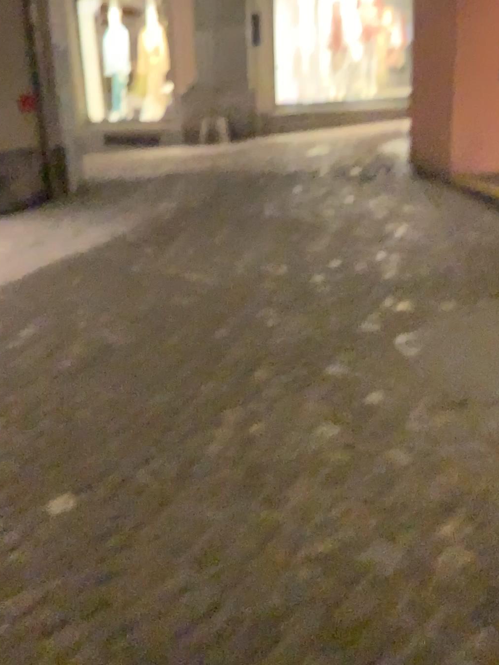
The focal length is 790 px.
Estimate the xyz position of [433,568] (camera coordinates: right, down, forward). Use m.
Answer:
(0.46, 0.60, 1.98)

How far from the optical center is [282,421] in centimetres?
284

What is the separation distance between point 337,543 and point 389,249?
9.42 feet

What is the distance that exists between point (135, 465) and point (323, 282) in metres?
1.96

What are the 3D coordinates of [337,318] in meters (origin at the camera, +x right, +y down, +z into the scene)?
(0.42, -0.06, 3.75)

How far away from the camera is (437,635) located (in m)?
1.75

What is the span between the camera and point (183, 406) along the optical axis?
304 cm

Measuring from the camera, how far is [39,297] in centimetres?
467

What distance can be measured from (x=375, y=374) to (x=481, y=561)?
122 centimetres

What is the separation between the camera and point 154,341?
375 centimetres

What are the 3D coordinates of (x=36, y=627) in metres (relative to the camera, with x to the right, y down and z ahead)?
(-0.51, 0.71, 1.91)

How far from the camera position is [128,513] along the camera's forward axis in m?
2.36

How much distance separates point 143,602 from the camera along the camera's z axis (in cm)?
197

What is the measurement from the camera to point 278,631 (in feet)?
5.97

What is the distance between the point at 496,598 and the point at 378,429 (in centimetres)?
92

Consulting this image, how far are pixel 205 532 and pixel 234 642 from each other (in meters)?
0.46

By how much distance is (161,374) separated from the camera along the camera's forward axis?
3364mm
